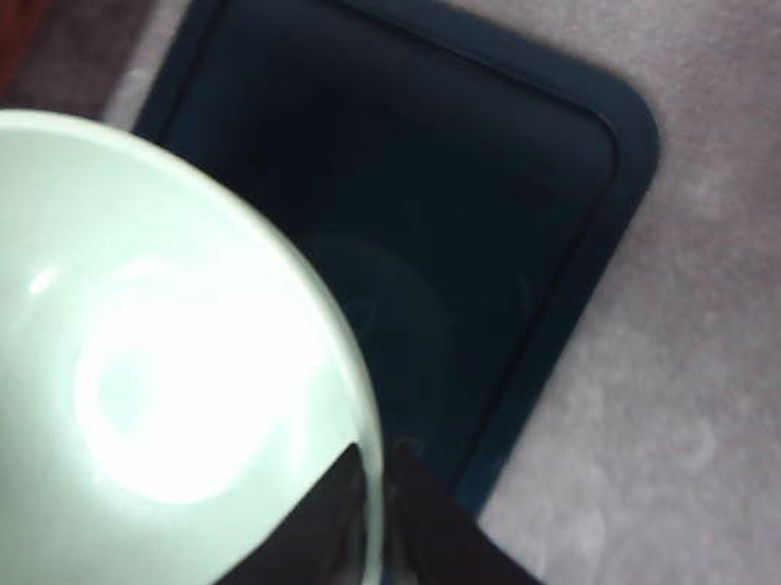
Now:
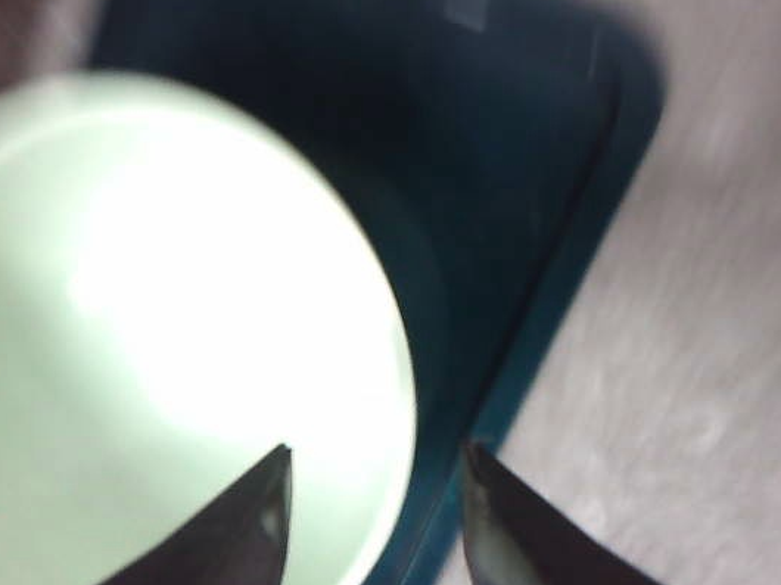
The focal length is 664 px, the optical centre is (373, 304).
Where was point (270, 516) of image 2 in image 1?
on the gripper
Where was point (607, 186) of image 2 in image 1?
[609, 220]
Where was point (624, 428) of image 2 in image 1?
[623, 443]
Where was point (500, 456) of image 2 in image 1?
[508, 466]
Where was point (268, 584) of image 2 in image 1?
on the gripper
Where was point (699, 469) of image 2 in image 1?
[693, 484]
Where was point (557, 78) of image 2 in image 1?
[565, 125]
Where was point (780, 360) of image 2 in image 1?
[767, 382]
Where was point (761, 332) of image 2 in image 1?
[749, 356]
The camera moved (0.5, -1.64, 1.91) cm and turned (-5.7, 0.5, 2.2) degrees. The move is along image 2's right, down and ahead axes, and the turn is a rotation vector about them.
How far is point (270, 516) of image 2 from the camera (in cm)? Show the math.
In image 1: it moves with the camera, so can't triangulate
Estimated depth ~ 10.2 cm
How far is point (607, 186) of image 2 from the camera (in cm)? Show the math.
In image 1: (609, 220)
Lens distortion: small
With the camera's turn undone = (609, 220) rotated by (5.7, -0.5, -2.2) degrees = (602, 143)
Shift in y = 143 - 186 = -43 px
Pixels from centre = 143 - 304 = -161 px
Depth = (focal length * move down - pixels from centre * move ahead) / shift = (664 * (-1.64) - (-161) * 1.91) / (-43) = (-1088.96 - (-307.51)) / (-43) = -781.45 / (-43) = 18.2 cm
